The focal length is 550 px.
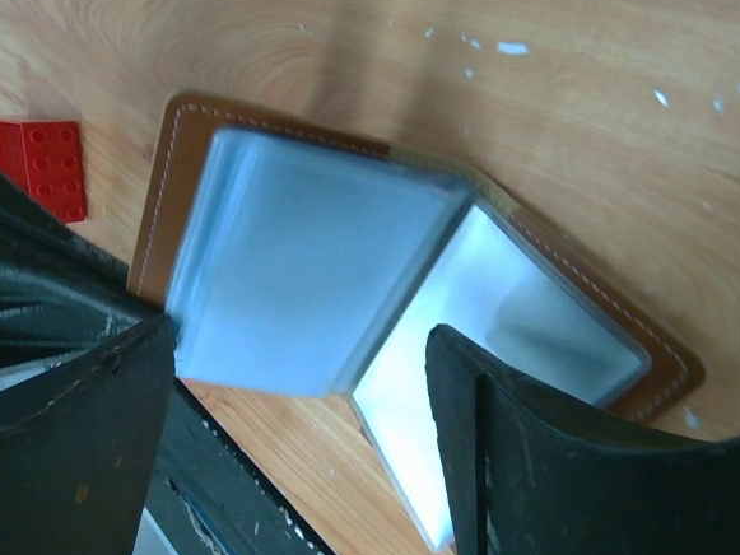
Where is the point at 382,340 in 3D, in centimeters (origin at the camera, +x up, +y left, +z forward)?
(-2.0, -0.4, 17.8)

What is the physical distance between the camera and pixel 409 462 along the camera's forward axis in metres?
0.176

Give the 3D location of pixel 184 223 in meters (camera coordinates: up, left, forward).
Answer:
(0.014, 0.049, 0.141)

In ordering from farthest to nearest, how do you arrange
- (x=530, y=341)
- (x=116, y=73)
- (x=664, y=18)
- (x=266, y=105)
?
(x=116, y=73) > (x=266, y=105) > (x=530, y=341) > (x=664, y=18)

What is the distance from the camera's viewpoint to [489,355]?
118 millimetres

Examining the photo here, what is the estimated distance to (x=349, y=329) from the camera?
0.171 metres

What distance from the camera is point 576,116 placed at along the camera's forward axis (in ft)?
0.449

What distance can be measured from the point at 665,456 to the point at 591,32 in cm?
11.2

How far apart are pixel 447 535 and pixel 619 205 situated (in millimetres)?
108

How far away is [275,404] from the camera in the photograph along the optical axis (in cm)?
24.5

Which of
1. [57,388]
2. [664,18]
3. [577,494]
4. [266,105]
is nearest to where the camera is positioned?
[577,494]

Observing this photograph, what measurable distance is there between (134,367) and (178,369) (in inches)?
2.29

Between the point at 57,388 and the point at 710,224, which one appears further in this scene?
the point at 710,224

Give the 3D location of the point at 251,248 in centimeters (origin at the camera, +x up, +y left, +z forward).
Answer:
(0.8, 3.2, 14.5)

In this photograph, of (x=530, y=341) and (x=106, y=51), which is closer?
(x=530, y=341)

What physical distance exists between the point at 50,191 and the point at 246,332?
232mm

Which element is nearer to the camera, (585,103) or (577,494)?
(577,494)

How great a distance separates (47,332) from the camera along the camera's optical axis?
0.161 m

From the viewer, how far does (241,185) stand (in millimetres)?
132

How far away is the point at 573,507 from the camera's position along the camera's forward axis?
66 millimetres

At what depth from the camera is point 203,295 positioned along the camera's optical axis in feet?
0.504

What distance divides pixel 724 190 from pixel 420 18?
9.0 centimetres

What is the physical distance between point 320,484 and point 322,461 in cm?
1.3
